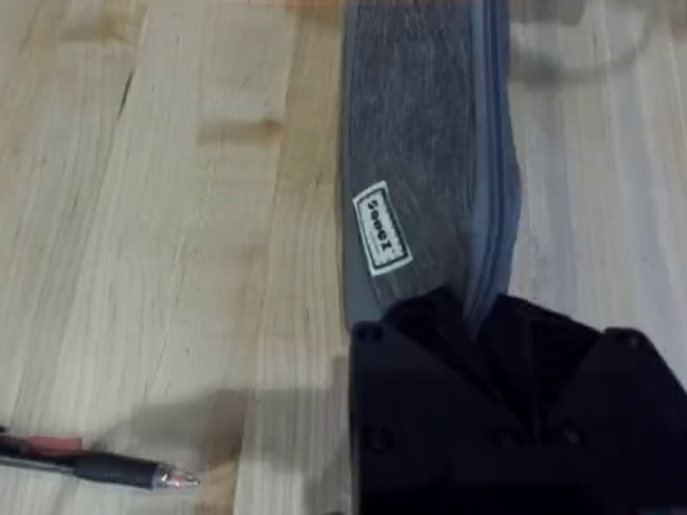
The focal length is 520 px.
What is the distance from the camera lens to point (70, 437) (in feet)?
0.766

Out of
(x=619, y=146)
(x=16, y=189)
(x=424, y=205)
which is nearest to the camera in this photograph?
(x=424, y=205)

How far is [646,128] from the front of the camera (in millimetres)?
301

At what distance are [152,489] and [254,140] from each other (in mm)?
180

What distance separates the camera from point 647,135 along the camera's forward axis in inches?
11.79

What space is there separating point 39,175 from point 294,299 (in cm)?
15.3

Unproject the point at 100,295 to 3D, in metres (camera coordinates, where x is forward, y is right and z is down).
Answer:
(0.256, -0.119, 0.019)

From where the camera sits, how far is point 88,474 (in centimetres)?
22.1

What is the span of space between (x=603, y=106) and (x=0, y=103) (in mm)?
343

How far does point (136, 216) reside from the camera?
27.1 cm

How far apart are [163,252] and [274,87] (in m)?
0.114

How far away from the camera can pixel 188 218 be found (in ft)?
0.890

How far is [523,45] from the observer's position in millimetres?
318

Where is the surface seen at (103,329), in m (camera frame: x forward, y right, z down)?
(0.250, -0.116, 0.035)

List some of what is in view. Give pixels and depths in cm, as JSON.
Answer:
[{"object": "pen", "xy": [30, 451], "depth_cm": 22.6}, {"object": "bag", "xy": [420, 158], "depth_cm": 20.3}]

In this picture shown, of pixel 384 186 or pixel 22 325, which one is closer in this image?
pixel 384 186

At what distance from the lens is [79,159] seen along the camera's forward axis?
28.1 centimetres
